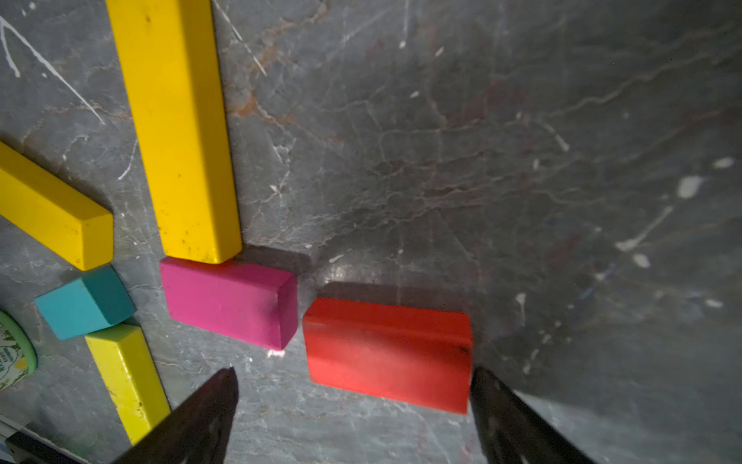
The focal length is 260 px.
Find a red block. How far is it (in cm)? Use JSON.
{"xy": [387, 352], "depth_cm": 9.1}
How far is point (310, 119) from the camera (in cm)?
9.0
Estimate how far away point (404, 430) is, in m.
0.119
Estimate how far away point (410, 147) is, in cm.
8.4
